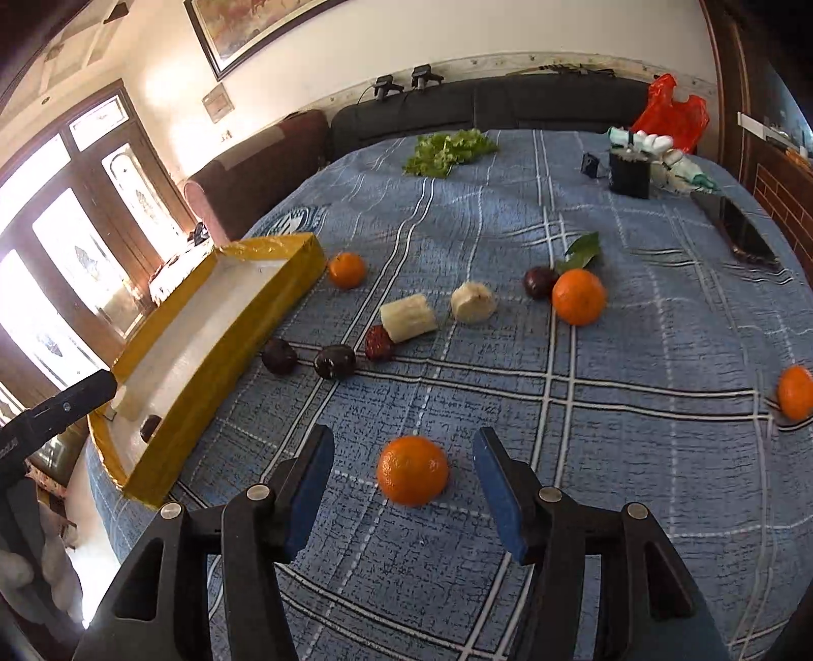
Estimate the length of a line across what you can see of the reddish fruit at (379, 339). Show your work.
True size ≈ 2.6 cm
Endpoints: (379, 324), (379, 360)
Size in pixels = 360 - 324 = 36 px
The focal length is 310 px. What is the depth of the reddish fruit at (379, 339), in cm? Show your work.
Depth = focal length × true size / size in pixels = 310 × 2.6 / 36 = 22.4 cm
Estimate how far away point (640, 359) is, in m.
0.15
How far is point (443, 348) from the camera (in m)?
0.21
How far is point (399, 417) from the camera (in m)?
0.19
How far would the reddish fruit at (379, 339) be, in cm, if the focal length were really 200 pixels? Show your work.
Depth = focal length × true size / size in pixels = 200 × 2.6 / 36 = 14.4 cm
